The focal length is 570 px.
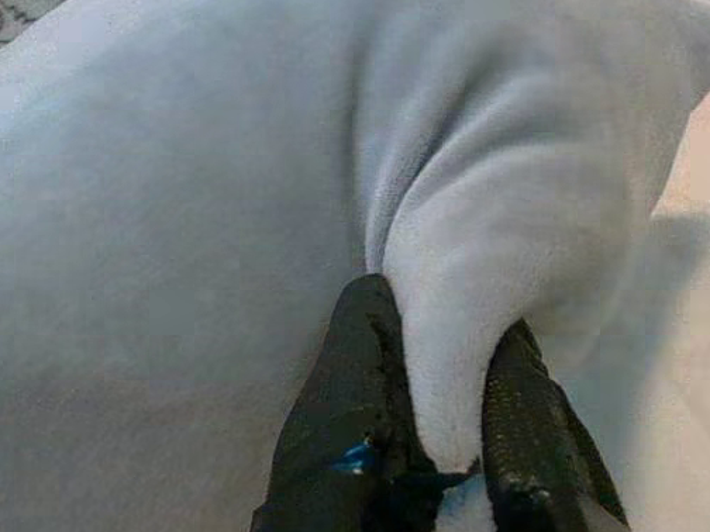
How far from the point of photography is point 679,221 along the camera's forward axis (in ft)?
1.149

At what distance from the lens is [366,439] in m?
0.060

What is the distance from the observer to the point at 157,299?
0.092 m

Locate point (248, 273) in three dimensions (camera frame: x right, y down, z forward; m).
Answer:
(-0.018, 0.001, 0.100)

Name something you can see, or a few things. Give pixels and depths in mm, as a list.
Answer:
- grey pillow (206,238): 100 mm

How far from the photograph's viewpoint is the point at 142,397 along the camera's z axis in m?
0.087

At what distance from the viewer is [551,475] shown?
0.057 m

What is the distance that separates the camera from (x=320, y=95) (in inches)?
4.51

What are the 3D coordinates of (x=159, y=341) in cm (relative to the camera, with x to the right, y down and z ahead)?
(-3.0, 1.2, 9.0)

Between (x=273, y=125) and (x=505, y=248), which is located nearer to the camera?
(x=505, y=248)

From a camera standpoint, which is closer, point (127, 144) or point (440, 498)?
point (440, 498)

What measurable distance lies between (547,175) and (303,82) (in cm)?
5.2

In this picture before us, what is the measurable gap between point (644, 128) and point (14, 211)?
145 mm

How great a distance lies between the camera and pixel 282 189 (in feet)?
0.354

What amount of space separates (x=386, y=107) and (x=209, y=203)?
0.039 meters

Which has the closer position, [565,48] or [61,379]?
[61,379]

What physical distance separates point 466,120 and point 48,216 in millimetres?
74

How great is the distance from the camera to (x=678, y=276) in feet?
1.042
